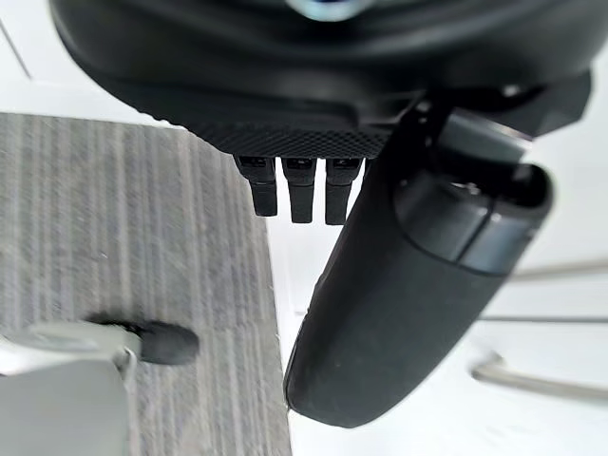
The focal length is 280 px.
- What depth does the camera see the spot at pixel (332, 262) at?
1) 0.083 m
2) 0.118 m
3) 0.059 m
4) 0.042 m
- 3) 0.059 m
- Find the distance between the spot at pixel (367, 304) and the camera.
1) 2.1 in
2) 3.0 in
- 1) 2.1 in
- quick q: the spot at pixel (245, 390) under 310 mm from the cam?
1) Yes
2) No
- 2) No
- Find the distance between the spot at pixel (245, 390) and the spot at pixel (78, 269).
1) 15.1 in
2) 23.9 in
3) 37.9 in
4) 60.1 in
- 1) 15.1 in
